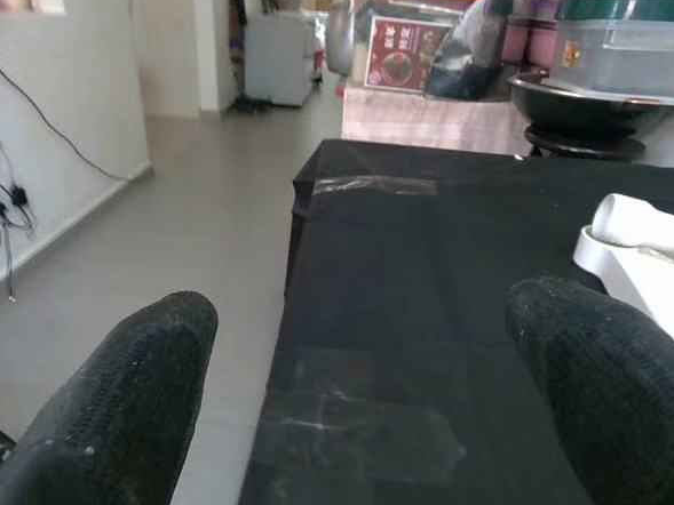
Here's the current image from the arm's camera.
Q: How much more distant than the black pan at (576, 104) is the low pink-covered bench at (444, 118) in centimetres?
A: Roughly 33 cm.
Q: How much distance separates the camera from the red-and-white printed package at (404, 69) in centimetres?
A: Roughly 129 cm.
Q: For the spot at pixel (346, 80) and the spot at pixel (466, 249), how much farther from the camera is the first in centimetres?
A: Roughly 87 cm.
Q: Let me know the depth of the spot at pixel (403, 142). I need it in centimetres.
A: Roughly 136 cm.
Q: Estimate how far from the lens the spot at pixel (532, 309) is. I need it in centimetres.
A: Roughly 9 cm.
